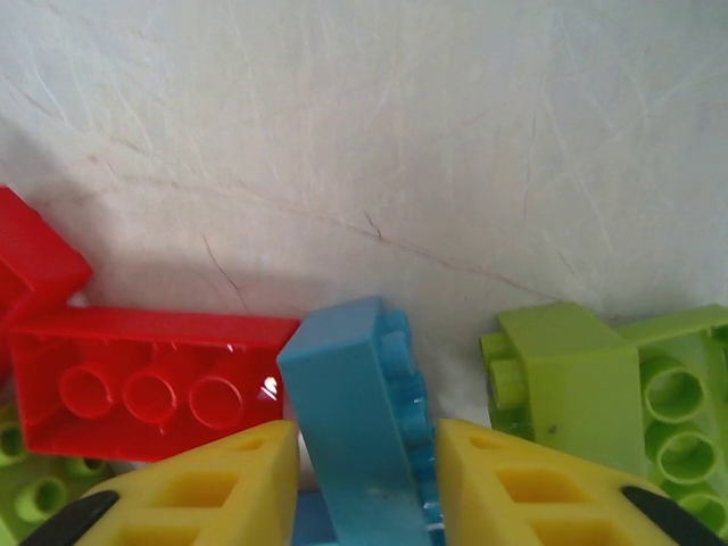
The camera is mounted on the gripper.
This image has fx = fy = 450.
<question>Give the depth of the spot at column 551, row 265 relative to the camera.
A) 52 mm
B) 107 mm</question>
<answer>B)</answer>
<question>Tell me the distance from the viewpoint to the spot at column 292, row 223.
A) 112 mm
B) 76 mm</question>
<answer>A)</answer>
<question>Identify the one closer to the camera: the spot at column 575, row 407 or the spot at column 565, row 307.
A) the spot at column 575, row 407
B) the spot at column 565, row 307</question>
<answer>A)</answer>
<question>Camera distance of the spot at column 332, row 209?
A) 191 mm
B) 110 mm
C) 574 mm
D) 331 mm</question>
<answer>B)</answer>
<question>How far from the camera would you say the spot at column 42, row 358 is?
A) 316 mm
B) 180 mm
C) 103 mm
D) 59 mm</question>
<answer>C)</answer>
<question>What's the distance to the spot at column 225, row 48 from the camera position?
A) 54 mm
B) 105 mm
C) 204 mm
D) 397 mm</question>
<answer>B)</answer>
